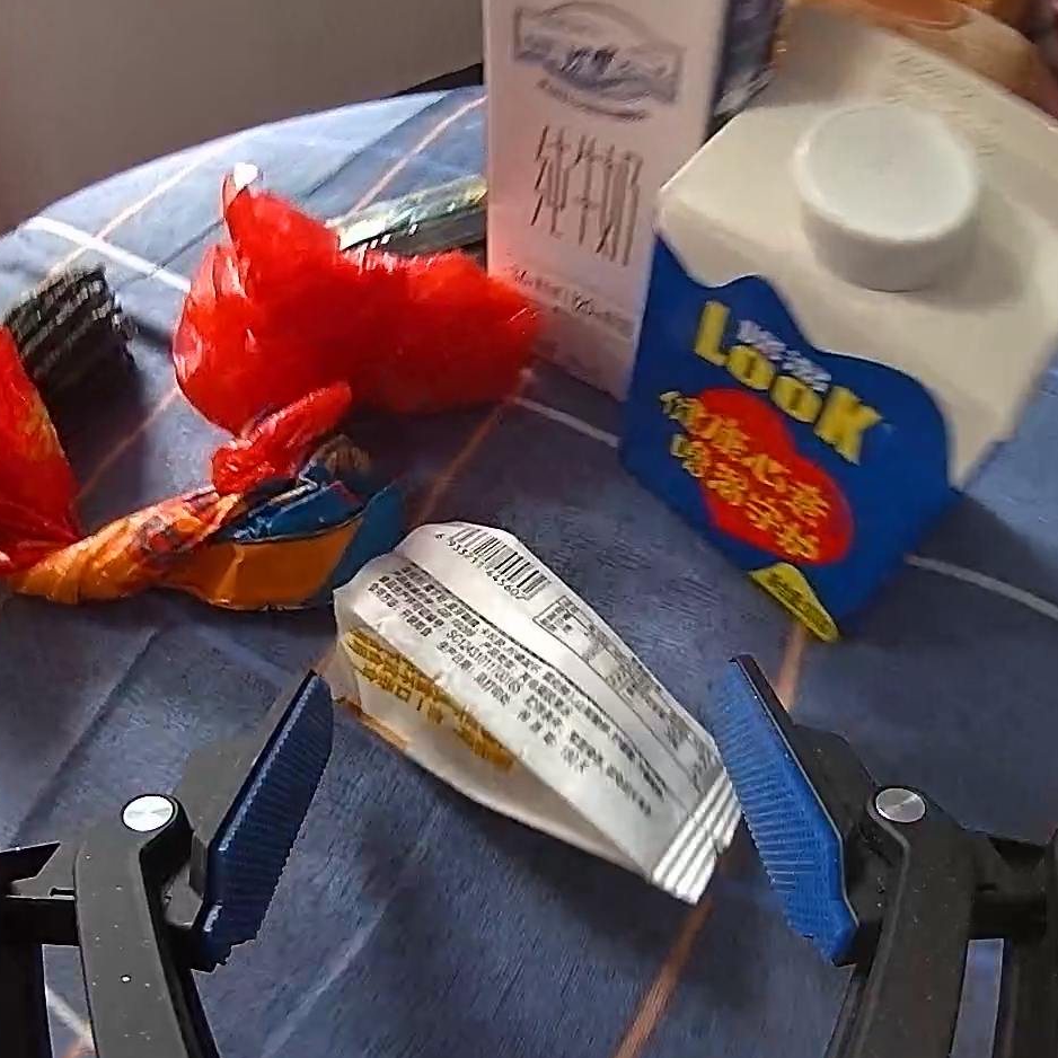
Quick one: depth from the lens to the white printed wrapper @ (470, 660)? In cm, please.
12.0 cm.
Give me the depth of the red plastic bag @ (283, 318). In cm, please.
14.1 cm.
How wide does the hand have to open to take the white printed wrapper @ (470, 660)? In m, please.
0.041 m.
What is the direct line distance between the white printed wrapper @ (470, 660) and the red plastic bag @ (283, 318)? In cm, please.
8.2 cm.
